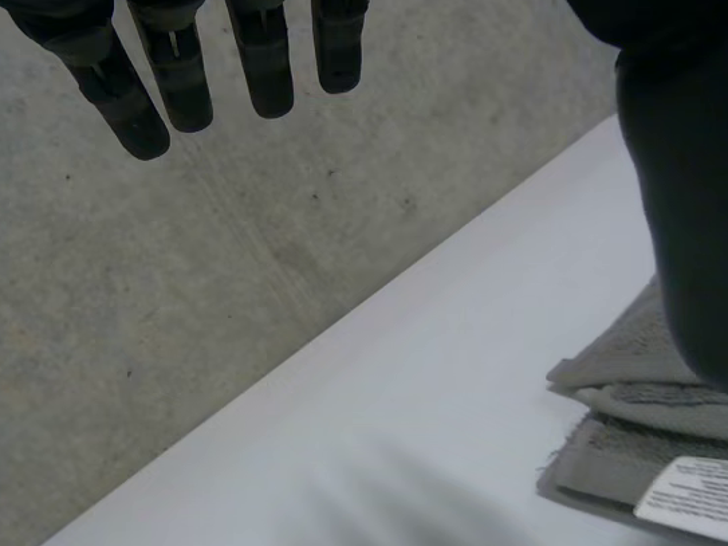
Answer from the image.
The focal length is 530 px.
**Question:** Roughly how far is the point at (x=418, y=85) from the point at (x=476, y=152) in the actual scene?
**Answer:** 13.0cm

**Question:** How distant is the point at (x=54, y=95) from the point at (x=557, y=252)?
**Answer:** 55.1cm

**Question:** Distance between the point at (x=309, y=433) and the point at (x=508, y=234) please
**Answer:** 34.0cm

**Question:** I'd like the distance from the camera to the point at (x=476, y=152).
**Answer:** 79.3cm

